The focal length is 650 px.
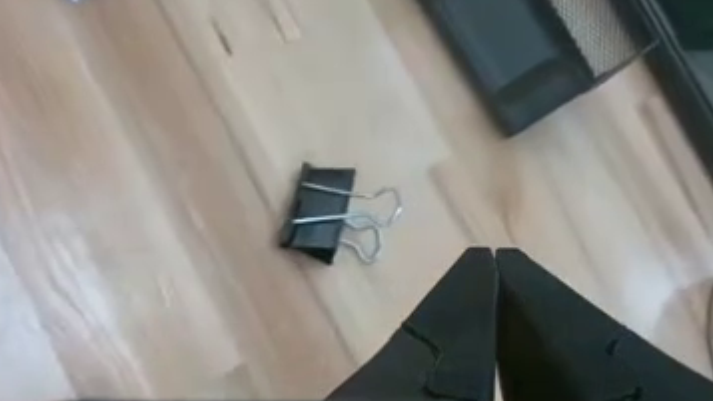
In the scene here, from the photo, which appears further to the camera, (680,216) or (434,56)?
(680,216)

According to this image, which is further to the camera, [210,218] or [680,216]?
[680,216]

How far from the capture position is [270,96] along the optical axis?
0.248 metres

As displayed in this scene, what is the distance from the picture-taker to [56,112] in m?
0.203

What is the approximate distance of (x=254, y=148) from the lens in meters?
0.237

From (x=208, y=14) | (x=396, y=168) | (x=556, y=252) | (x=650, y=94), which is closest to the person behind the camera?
(x=208, y=14)

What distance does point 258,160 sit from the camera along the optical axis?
0.774ft

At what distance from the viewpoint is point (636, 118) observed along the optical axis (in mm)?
398

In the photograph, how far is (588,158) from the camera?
352mm

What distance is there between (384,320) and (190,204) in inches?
3.17

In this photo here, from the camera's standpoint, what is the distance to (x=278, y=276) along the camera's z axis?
0.737ft

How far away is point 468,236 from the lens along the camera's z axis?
0.279 metres

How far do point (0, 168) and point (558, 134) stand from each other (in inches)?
10.21

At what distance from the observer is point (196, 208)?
21.7 centimetres

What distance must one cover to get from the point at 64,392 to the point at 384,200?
0.128 meters

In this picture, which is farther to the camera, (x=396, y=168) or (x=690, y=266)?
(x=690, y=266)

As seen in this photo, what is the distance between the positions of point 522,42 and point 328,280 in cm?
19.6

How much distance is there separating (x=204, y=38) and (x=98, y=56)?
3.9cm

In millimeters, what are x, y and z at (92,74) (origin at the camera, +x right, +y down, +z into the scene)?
(-83, -40, 213)

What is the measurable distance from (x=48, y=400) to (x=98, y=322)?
0.022m

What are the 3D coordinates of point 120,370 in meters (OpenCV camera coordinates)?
(-0.064, 0.046, 0.189)

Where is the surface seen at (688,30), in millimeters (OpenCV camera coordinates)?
(1353, -692, 2469)

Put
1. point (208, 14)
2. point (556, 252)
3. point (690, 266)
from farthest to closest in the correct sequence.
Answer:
point (690, 266)
point (556, 252)
point (208, 14)
